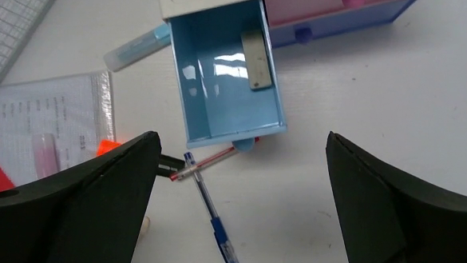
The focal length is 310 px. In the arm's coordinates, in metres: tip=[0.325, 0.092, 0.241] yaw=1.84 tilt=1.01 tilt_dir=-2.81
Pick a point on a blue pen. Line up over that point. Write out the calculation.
Blue pen: at (226, 248)
Spot straight below the gripper: (269, 142)
Error right in the image: about -0.050 m
Error up in the image: about -0.123 m
Image right, in the arm's axes = (cos(yaw), sin(yaw)) = (cos(1.84), sin(1.84)) = (-0.266, 0.964)
Image up, in the arm's axes = (-sin(yaw), cos(yaw)) = (-0.964, -0.266)
Move = error right * image right + error up * image up = -0.050 * (-0.266, 0.964) + (-0.123) * (-0.964, -0.266) = (0.132, -0.015) m
New position = tip + move = (0.325, 0.092) + (0.132, -0.015) = (0.457, 0.077) m
Distance to move = sqrt(0.132^2 + (-0.015)^2) = 0.133 m
Lined up to begin with (within 0.02 m)? 0.133 >= 0.02, so no
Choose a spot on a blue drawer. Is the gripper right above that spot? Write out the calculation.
Blue drawer: at (384, 13)
Spot straight below the gripper: (269, 142)
Error right in the image: about 0.127 m
Error up in the image: about 0.139 m
Image right, in the arm's axes = (cos(yaw), sin(yaw)) = (cos(1.84), sin(1.84)) = (-0.266, 0.964)
Image up, in the arm's axes = (-sin(yaw), cos(yaw)) = (-0.964, -0.266)
Move = error right * image right + error up * image up = 0.127 * (-0.266, 0.964) + 0.139 * (-0.964, -0.266) = (-0.168, 0.085) m
New position = tip + move = (0.325, 0.092) + (-0.168, 0.085) = (0.157, 0.177) m
Distance to move = sqrt((-0.168)^2 + 0.085^2) = 0.188 m
Lined up (within 0.02 m)? 0.188 >= 0.02, so no
